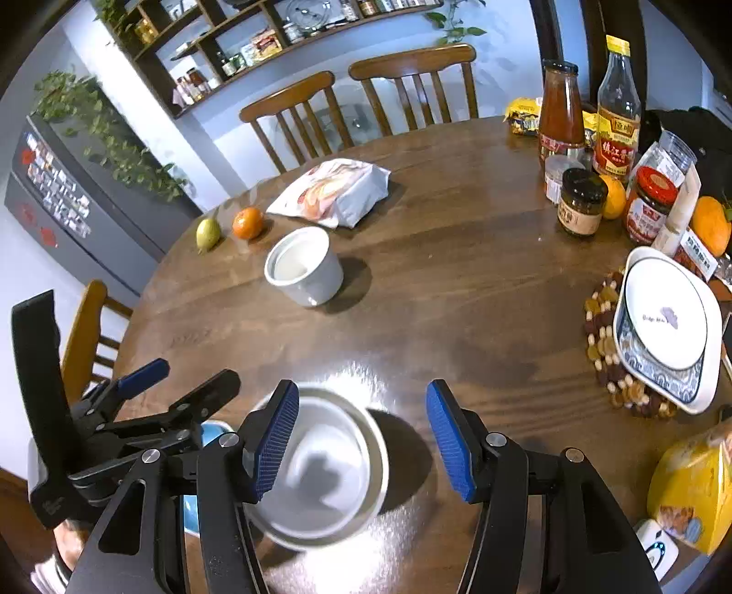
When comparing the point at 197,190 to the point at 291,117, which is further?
the point at 197,190

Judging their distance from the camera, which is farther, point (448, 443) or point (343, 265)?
point (343, 265)

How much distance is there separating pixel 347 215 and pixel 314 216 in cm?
6.0

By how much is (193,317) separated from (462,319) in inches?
17.17

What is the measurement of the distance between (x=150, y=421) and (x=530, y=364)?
0.289m

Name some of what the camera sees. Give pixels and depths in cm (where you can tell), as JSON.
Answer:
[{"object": "beaded trivet", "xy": [604, 361], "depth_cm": 18.5}, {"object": "square patterned plate", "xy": [664, 325]}, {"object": "small white ramekin", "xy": [304, 267]}]

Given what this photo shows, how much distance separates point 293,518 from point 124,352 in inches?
24.16

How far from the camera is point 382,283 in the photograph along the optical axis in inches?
12.99

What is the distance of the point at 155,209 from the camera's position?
3.585 feet

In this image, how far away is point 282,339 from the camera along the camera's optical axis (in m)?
0.339

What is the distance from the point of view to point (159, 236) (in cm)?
113.5

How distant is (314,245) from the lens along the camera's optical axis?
13.16 inches

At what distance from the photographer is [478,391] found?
232mm

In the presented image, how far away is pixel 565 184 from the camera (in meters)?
0.232

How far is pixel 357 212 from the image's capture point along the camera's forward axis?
37.7 cm

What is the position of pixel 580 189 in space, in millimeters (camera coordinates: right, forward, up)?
(232, 214, 132)

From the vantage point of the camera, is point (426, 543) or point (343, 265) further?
point (343, 265)

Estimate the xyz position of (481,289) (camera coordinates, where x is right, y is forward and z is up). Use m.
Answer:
(0.126, 0.281, 0.024)
